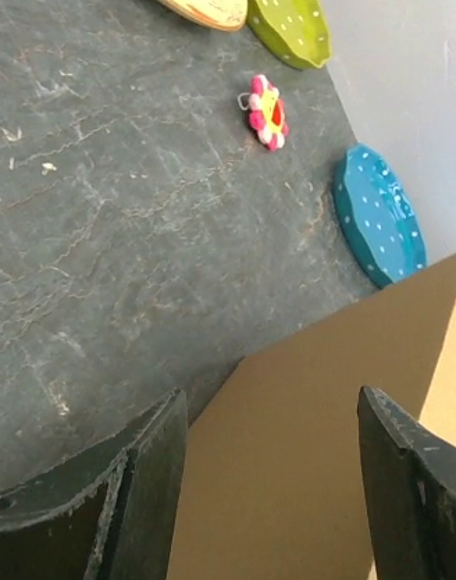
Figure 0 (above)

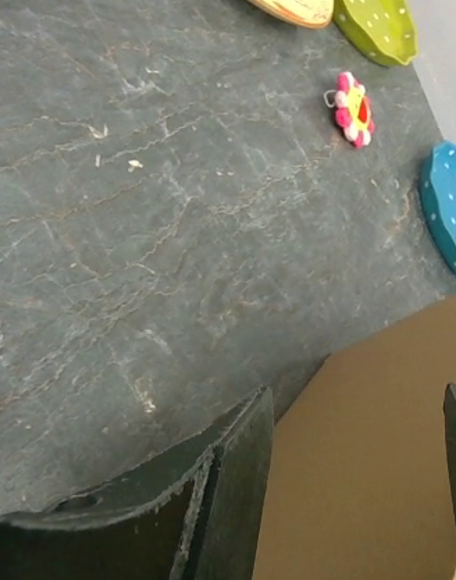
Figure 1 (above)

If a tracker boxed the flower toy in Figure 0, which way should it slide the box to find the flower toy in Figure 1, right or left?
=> Right.
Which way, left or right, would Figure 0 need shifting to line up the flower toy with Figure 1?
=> Right.
